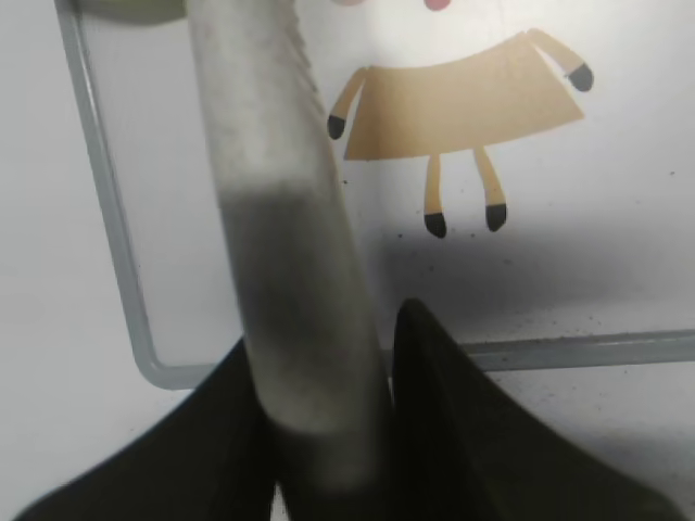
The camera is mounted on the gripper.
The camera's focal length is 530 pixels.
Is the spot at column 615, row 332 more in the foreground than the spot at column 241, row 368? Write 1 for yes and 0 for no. 0
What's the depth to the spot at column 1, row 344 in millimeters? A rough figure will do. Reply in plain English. The camera sees the spot at column 1, row 344 at a depth of 201 mm.
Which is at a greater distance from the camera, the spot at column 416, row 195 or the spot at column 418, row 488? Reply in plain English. Seen from the camera, of the spot at column 416, row 195 and the spot at column 418, row 488 the further one is the spot at column 416, row 195.
